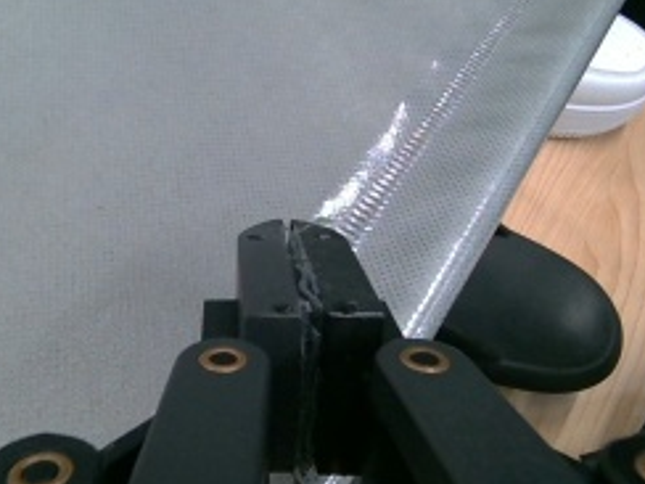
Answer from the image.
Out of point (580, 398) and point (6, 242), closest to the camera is point (6, 242).
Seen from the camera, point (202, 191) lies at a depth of 13.4 centimeters.
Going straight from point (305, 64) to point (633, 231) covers 35.5 centimeters.
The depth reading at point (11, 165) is 12.5 centimeters.
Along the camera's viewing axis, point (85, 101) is 13.6 centimeters out.
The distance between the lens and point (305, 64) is 15.6 centimeters.
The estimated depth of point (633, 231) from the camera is 43.4 centimeters.
